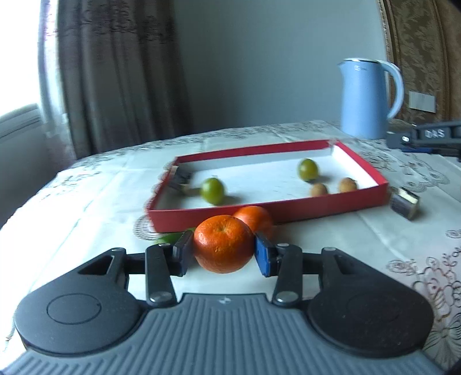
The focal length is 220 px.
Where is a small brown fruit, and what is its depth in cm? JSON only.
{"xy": [348, 184], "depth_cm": 25.5}
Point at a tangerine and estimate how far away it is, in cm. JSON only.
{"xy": [223, 240], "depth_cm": 12.5}
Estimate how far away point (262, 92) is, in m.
1.171
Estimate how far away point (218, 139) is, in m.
0.587
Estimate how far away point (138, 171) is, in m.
0.455
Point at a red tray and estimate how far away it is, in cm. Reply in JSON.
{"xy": [256, 175], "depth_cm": 36.0}
